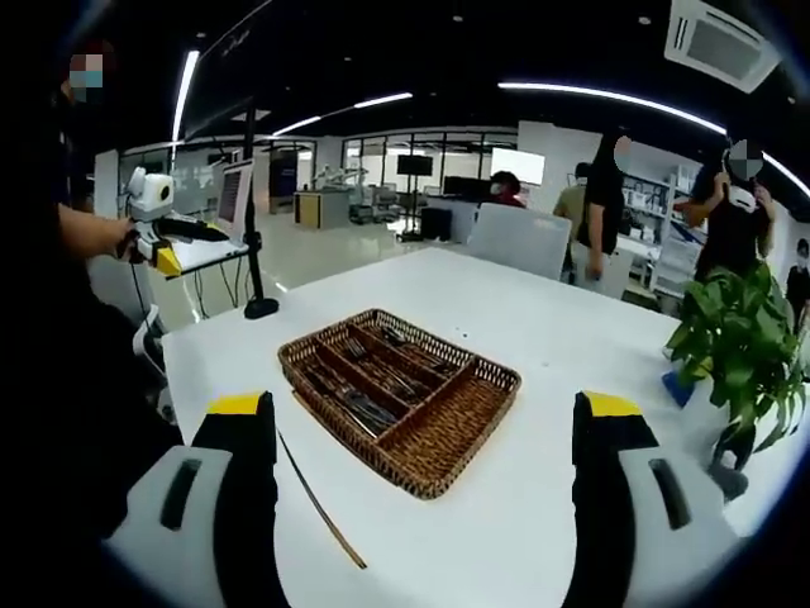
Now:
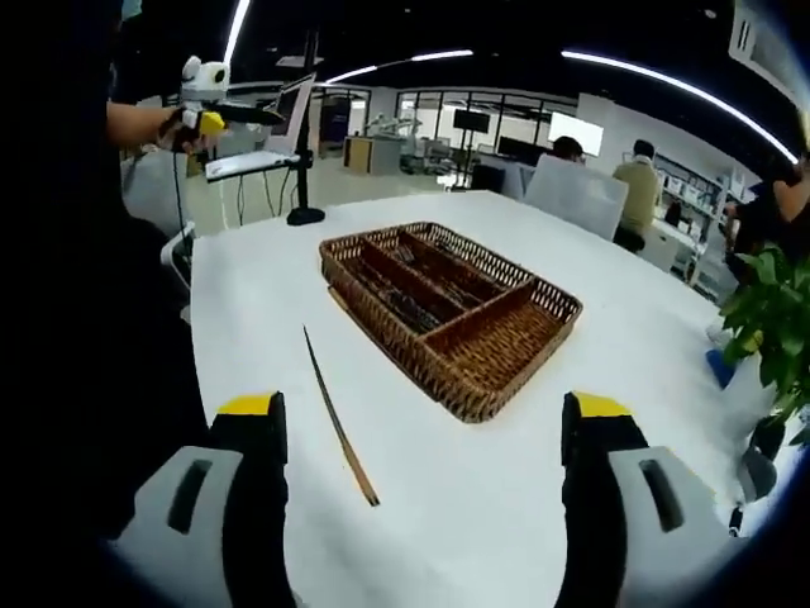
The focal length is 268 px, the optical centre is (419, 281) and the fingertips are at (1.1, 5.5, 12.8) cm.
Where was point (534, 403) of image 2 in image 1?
[484, 473]
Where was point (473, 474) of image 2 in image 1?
[435, 538]
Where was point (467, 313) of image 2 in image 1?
[412, 411]
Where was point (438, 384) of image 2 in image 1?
[395, 474]
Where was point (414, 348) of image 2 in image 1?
[370, 449]
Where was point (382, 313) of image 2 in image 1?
[340, 420]
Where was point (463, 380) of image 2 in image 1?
[413, 474]
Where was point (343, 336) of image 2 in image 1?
[311, 434]
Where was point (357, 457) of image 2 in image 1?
[341, 533]
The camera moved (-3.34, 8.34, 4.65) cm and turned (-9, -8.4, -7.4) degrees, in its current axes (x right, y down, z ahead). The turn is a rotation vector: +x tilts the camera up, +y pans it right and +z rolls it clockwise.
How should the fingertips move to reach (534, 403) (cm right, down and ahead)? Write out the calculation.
In image 1: (484, 473)
Lens distortion: too large to triangulate
Depth by eye ≈ 25.0 cm
Right of the camera ≈ 12.5 cm
Down from the camera ≈ 13.2 cm
Offset = (right, down, depth) - fingertips = (12.5, 13.2, 25.0) - (1.1, 5.5, 12.8) = (11.4, 7.7, 12.2) cm
Between the fingers? no
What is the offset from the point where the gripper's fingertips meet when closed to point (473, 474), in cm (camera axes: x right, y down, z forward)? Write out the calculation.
In image 1: (435, 538)
Lens distortion: too large to triangulate
Depth by eye ≈ 18.2 cm
Right of the camera ≈ 4.7 cm
Down from the camera ≈ 16.5 cm
Offset = (right, down, depth) - fingertips = (4.7, 16.5, 18.2) - (1.1, 5.5, 12.8) = (3.6, 11.0, 5.4) cm
Between the fingers? no
